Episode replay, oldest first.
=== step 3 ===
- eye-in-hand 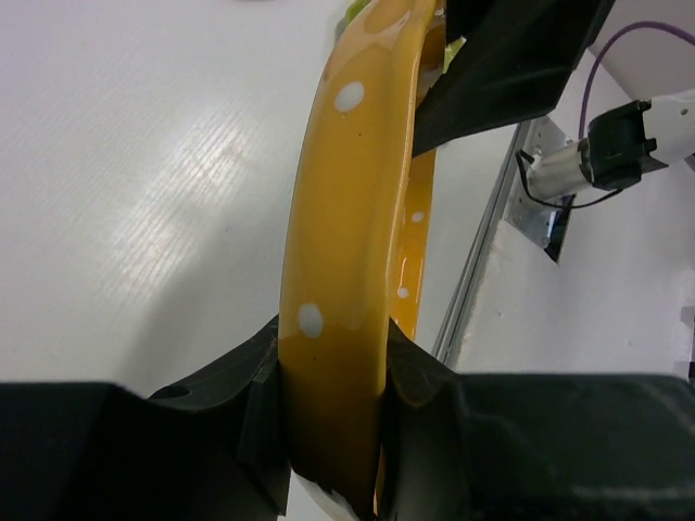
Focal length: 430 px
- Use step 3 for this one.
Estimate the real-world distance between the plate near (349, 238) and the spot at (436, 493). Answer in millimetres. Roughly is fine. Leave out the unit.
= 51
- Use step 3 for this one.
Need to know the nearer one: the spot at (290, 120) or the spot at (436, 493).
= spot at (436, 493)
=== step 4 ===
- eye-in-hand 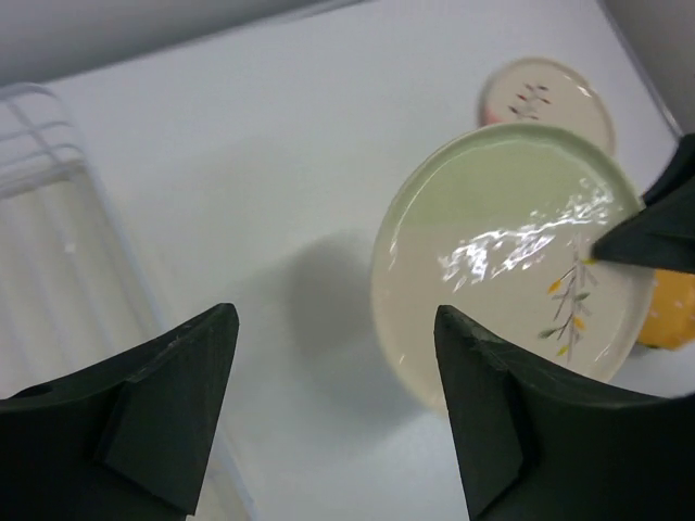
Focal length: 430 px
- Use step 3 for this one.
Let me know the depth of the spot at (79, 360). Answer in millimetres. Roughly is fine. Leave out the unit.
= 317
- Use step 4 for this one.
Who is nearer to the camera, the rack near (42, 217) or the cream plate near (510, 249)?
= cream plate
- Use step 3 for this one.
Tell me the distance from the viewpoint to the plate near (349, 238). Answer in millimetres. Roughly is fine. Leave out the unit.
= 86
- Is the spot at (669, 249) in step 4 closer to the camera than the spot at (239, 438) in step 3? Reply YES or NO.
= NO
